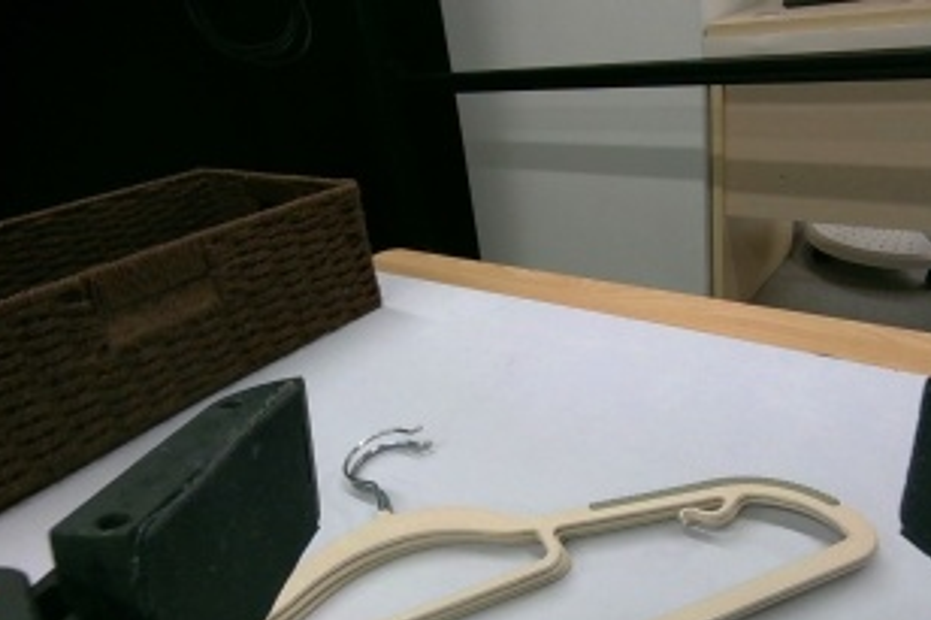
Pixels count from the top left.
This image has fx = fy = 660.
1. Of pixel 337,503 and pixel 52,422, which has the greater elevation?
Pixel 52,422.
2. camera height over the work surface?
Approx. 237mm.
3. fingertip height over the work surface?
Approx. 176mm.
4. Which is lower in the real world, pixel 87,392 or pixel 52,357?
Pixel 87,392.
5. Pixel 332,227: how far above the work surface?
Approx. 91mm.
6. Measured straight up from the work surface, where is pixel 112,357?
Approx. 64mm.
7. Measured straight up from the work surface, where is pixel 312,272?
Approx. 62mm.
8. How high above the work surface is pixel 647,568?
Approx. 0mm.
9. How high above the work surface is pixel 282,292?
Approx. 57mm.
